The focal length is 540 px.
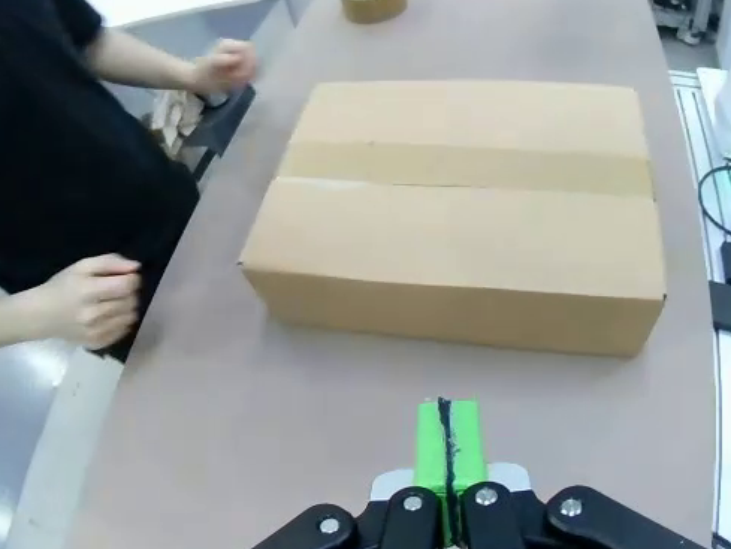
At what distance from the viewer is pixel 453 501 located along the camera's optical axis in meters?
0.109

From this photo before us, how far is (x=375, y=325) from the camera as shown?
47.3cm

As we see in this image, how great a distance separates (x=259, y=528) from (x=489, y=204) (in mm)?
328

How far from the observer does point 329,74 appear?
0.713 meters

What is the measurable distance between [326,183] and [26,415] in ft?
4.837

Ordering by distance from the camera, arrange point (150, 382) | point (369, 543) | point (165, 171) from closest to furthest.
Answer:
point (369, 543) → point (150, 382) → point (165, 171)

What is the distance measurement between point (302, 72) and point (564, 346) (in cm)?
51.0

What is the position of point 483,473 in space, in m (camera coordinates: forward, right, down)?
(0.113, 0.026, 0.044)

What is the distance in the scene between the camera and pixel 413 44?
0.742 m

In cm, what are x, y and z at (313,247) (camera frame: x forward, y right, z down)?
(43.0, -4.2, -2.1)

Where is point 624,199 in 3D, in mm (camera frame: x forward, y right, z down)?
(430, 223, -66)

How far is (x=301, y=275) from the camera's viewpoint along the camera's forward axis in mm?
424

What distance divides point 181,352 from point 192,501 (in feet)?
0.472

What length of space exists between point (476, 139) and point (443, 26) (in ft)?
1.253

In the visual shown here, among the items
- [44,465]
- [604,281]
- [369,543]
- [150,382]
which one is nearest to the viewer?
[369,543]

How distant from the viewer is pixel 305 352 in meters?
0.488

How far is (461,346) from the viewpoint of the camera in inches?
18.81

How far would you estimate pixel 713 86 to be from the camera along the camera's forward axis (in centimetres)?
89.0

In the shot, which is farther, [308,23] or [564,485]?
[308,23]

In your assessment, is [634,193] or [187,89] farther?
[187,89]

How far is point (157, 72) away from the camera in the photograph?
2.204ft

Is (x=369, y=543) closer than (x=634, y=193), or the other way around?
(x=369, y=543)

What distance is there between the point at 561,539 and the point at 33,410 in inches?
68.24
